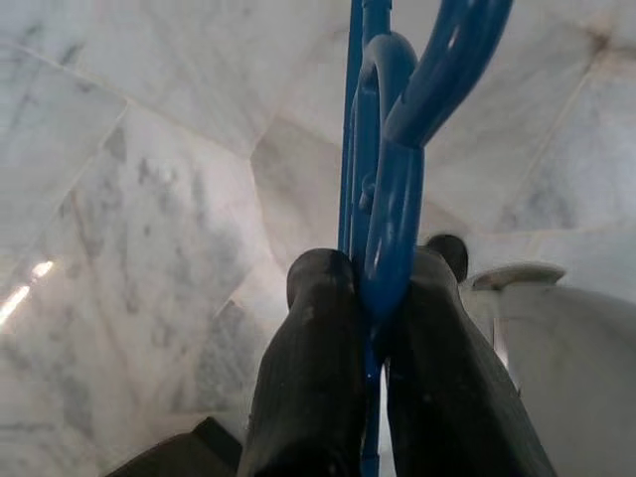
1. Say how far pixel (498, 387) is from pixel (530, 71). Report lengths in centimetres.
64.5cm
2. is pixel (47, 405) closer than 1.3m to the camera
yes
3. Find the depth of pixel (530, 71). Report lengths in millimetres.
581mm
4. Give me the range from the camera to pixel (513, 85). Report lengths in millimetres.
584mm
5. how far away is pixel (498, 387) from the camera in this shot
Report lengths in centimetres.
6.1cm
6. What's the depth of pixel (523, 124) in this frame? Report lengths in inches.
23.2in
